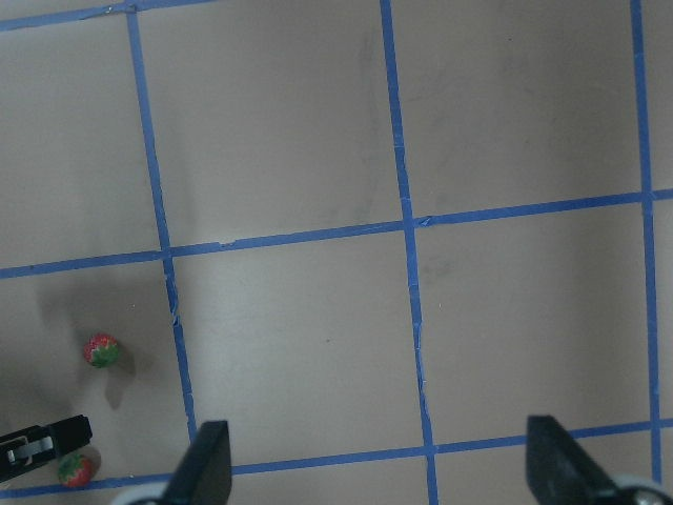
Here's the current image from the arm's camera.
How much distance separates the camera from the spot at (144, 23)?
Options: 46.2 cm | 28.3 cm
46.2 cm
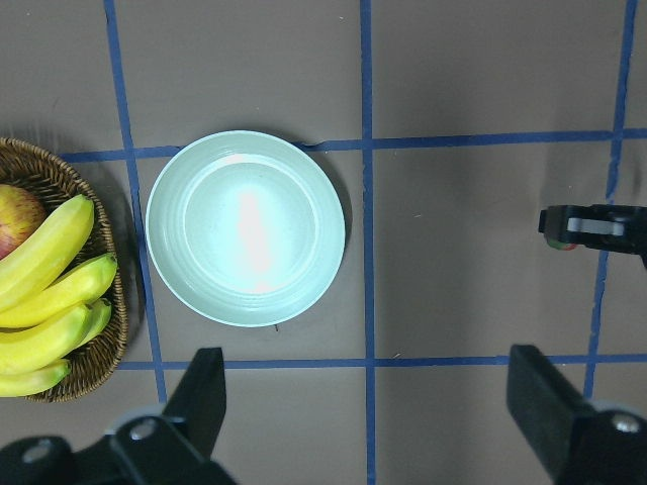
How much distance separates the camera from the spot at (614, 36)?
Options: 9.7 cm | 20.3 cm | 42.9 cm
42.9 cm
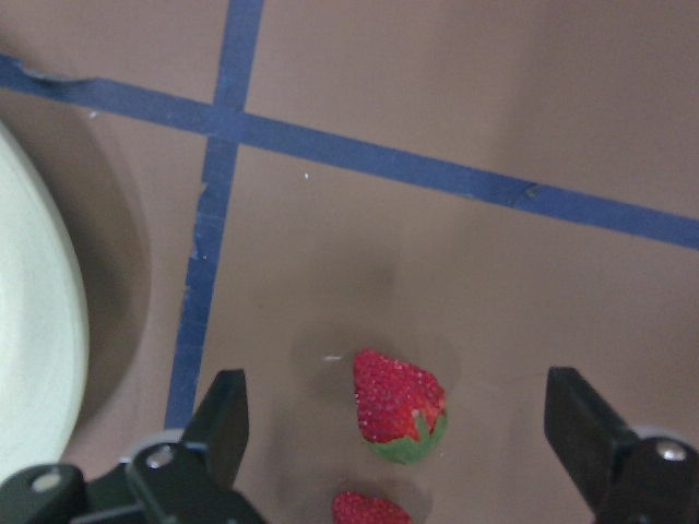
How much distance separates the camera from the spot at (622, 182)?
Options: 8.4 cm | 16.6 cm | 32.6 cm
16.6 cm
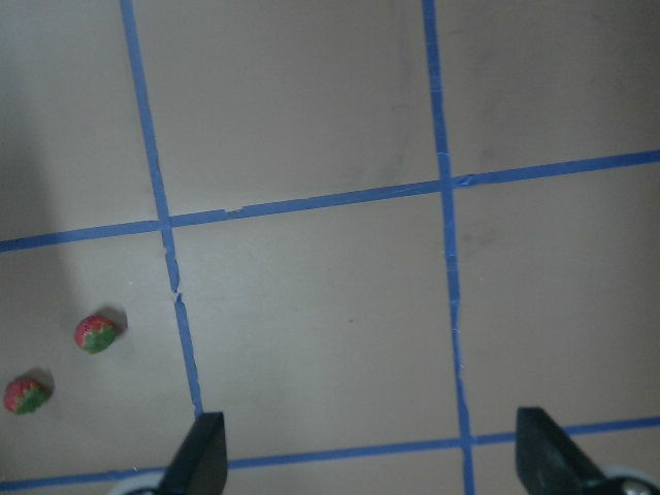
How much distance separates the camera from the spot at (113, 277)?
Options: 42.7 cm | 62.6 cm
42.7 cm
